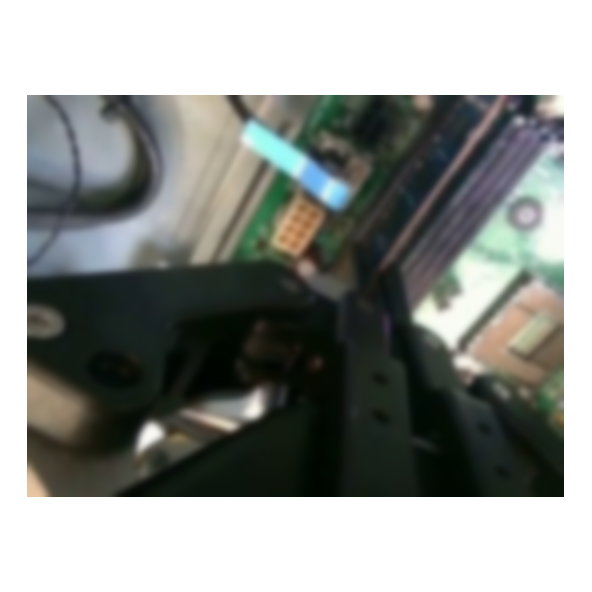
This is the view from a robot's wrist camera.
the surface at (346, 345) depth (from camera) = 10 centimeters.
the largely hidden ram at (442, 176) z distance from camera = 15 centimeters.
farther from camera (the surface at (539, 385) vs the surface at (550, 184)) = The surface at (539, 385).
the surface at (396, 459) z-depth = 7 centimeters.
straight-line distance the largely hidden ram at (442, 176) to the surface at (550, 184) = 4 centimeters.
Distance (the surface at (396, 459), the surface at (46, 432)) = 5 centimeters.
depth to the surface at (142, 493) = 6 centimeters.
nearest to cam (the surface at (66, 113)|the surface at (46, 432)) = The surface at (46, 432).
